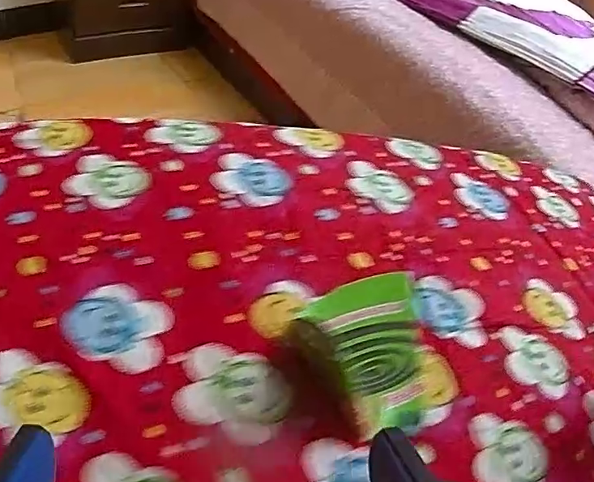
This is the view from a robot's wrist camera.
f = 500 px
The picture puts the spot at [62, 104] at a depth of 125.4 cm.
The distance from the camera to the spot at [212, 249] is 21.3 cm.
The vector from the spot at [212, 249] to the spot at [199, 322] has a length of 3.9 cm.
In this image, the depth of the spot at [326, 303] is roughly 19.3 cm.
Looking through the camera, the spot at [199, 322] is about 18.5 cm away.
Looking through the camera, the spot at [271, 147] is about 27.7 cm away.
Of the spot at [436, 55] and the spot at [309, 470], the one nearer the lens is the spot at [309, 470].
